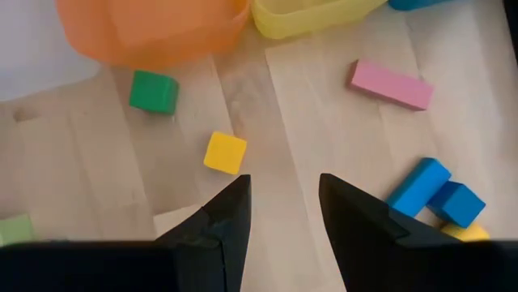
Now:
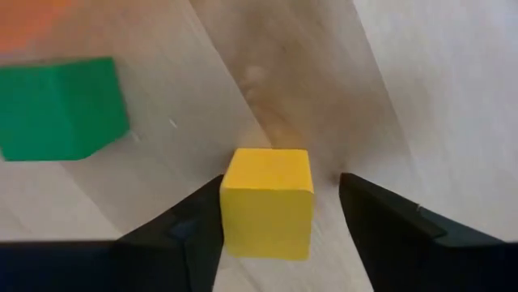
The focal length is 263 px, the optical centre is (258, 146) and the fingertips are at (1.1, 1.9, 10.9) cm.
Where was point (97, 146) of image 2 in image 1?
[168, 111]
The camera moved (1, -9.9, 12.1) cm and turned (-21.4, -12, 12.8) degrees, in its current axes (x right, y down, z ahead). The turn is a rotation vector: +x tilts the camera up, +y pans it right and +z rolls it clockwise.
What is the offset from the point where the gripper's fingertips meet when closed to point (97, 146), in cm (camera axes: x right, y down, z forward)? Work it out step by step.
Match in image 1: (168, 111)
Lens distortion: small
Without the rotation = (168, 111) rotated by (21.4, 12, -12.8) degrees = (203, 23)
Parallax in y = 23 - 146 = -123 px
Pixels from centre = 23 - 146 = -123 px
Depth = (focal length × move down - pixels from centre × move ahead) / parallax = (263 × (-9.9) - (-123) × 12.1) / (-123) = (-2603.7 - (-1488.3)) / (-123) = -1115.4 / (-123) = 9.1 cm
Right of the camera = (x - centre x) × depth / focal length = (97 - 258) × 9.1 / 263 = -5.6 cm
Down from the camera = (y - centre y) × depth / focal length = (146 - 146) × 9.1 / 263 = 0.0 cm
From the fingertips = (right, down, depth) - fingertips = (-5.6, 0.0, 9.1) - (1.1, 1.9, 10.9) = (-6.7, -1.9, -1.8) cm
Between the fingers? no
